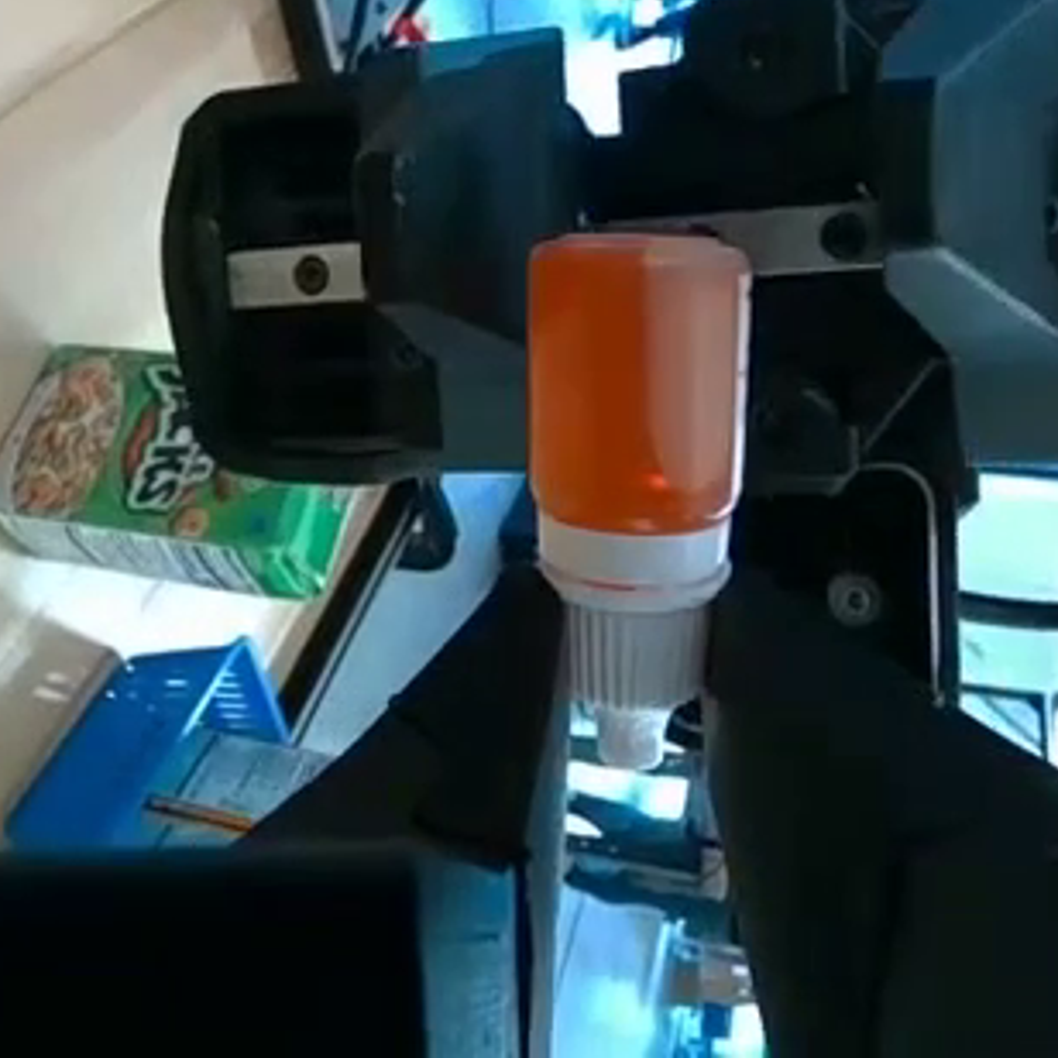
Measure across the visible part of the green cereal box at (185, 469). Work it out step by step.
True span ≈ 12.9 cm
Edges: (4, 438), (349, 498)
Span in the image = sqrt((349 - 4)^2 + (498 - 438)^2) = 350 px
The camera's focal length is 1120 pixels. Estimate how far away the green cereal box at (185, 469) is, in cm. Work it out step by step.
Distance from the camera = focal length * true span / span in the image = 1120 * 12.9 / 350 = 41.3 cm
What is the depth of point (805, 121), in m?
0.158
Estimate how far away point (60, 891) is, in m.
0.035
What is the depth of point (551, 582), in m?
0.099
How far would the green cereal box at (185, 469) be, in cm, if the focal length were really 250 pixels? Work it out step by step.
Distance from the camera = focal length * true span / span in the image = 250 * 12.9 / 350 = 9.2 cm
